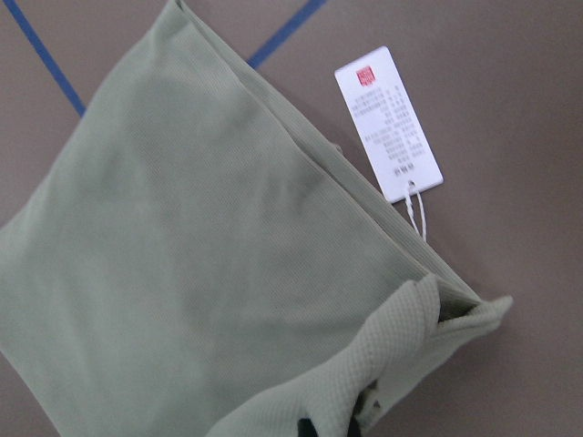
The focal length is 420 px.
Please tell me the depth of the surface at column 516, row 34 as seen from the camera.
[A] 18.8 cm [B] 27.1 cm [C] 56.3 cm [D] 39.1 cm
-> B
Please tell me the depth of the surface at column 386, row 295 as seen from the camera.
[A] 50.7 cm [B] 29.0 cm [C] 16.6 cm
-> B
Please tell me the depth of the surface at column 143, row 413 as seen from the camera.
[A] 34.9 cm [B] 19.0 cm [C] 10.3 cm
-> A
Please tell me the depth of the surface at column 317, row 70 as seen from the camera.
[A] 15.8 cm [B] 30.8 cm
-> B
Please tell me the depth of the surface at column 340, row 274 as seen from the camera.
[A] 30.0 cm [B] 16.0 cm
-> A
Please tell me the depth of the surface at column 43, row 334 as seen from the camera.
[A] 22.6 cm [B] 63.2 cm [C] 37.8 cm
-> C
